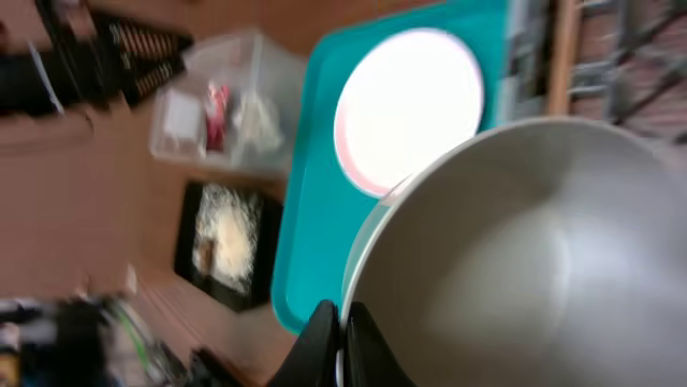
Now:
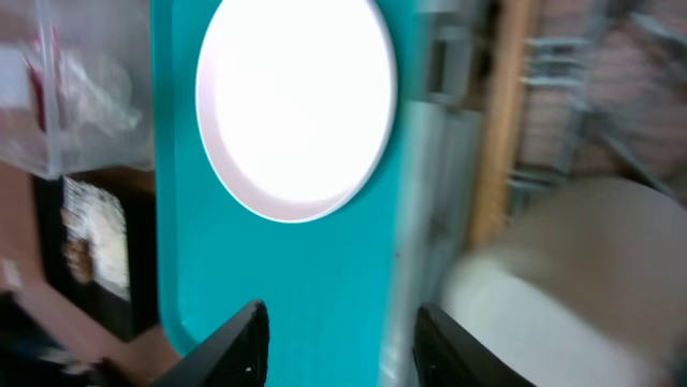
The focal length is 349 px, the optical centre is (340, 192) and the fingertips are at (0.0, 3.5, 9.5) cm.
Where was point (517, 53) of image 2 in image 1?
[565, 67]
